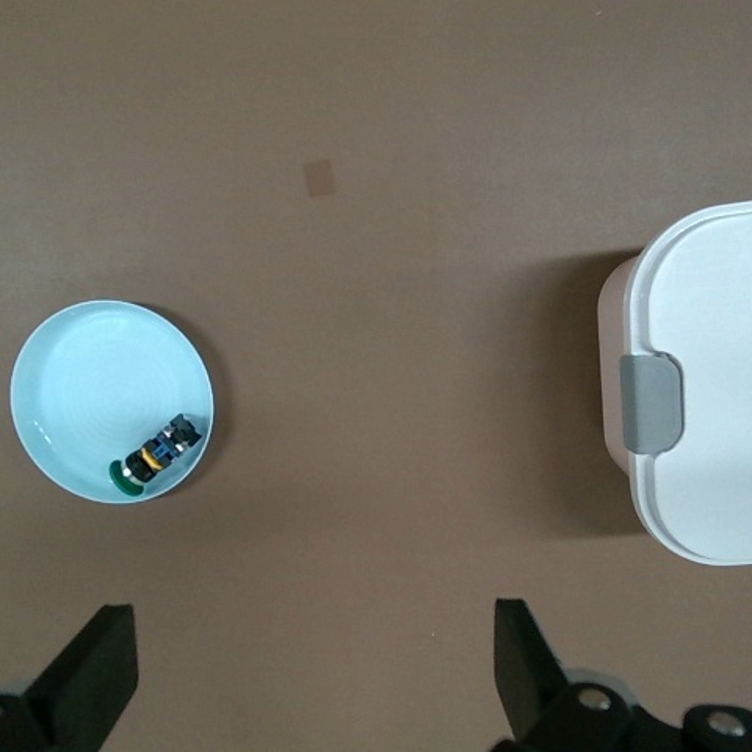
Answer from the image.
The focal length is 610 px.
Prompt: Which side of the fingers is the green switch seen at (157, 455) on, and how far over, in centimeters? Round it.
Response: left 16

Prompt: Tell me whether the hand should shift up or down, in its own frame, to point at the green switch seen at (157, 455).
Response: down

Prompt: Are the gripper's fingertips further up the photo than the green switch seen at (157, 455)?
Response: no

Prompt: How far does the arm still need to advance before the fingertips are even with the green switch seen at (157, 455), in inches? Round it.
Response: 14

